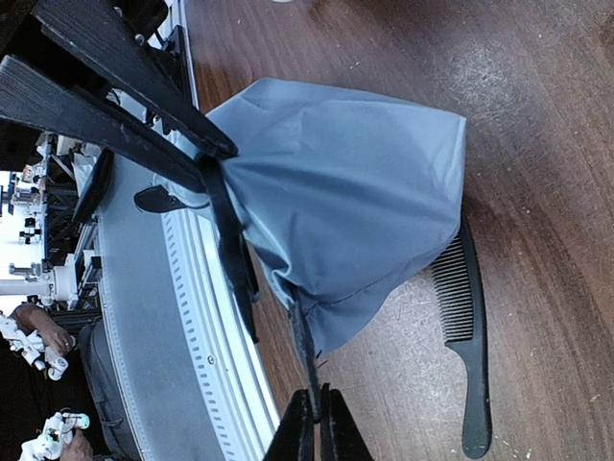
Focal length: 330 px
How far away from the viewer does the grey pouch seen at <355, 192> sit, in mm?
102 mm

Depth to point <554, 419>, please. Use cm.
12.6 cm

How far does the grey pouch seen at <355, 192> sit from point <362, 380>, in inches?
6.4 in

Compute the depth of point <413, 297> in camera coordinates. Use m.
0.192 m

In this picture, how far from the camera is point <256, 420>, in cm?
28.5 cm

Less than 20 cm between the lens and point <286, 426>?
yep

